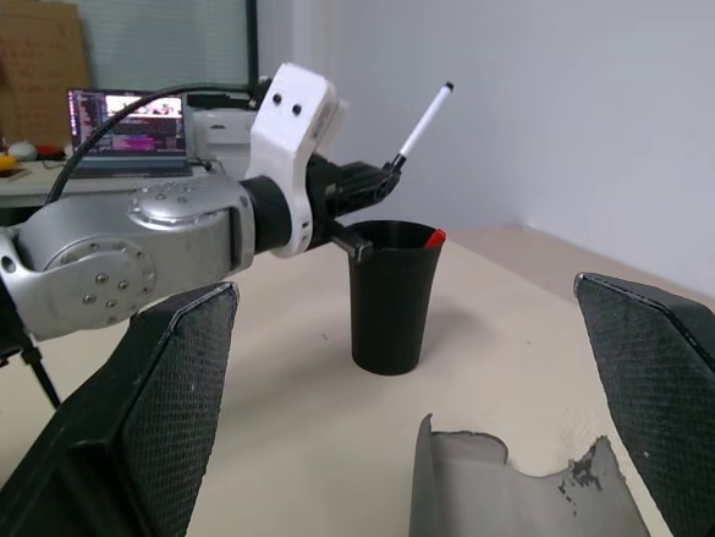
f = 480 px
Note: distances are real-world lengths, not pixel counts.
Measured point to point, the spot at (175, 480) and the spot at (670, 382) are 3 inches apart.
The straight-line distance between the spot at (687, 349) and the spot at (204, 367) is 3 inches.
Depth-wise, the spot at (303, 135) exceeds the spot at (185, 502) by 8 inches.
